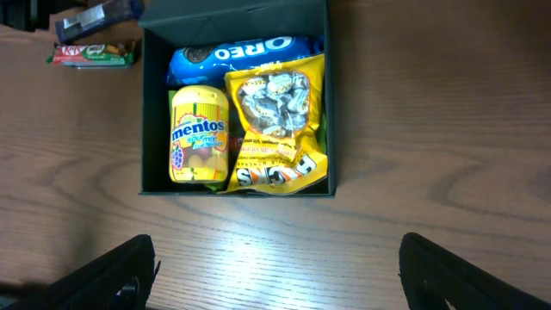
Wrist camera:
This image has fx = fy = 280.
Which of the Oreo packet at 200,65 or the green packet at 100,55 does not have the other one to its right, from the camera's view?
Answer: The Oreo packet
Which way, right or left in the camera view, would the Oreo packet at 200,65 need to slide to close the horizontal gap with the green packet at 100,55?
Answer: Left
